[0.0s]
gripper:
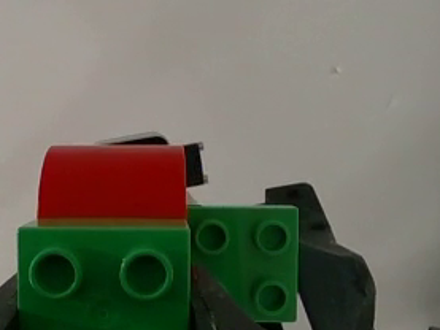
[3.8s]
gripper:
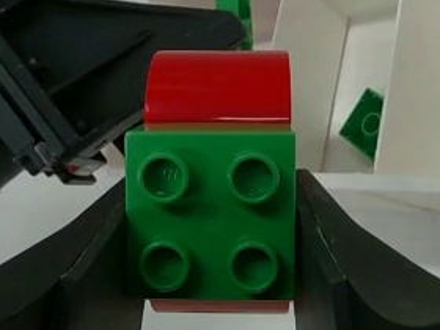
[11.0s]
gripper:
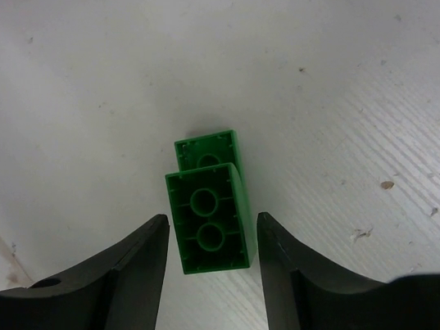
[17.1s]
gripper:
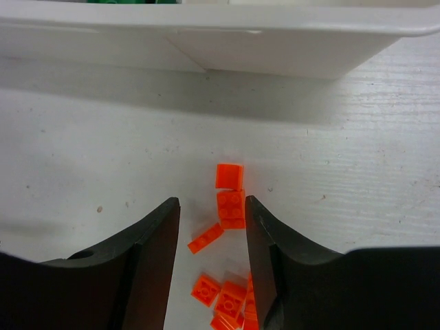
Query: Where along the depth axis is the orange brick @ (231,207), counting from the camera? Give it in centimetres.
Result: The orange brick @ (231,207) sits about 17.0 centimetres away.
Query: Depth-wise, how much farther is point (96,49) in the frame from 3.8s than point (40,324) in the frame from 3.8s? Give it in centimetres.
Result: 16.5 centimetres farther.
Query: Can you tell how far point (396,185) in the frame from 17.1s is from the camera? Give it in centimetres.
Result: I'd estimate 15.5 centimetres.
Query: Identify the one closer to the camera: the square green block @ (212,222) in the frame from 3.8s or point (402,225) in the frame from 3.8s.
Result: The square green block @ (212,222) in the frame from 3.8s is closer to the camera.
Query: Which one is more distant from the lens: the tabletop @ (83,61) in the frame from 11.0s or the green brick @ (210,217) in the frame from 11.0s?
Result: Farther: the tabletop
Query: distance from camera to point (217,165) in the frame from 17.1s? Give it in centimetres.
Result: It's roughly 18.0 centimetres from the lens.
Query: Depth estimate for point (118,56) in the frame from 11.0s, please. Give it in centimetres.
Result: Its depth is about 18.6 centimetres.
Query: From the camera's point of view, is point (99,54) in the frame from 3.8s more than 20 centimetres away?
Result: yes
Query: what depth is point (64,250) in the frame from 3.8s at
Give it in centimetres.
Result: Its depth is about 9.9 centimetres.
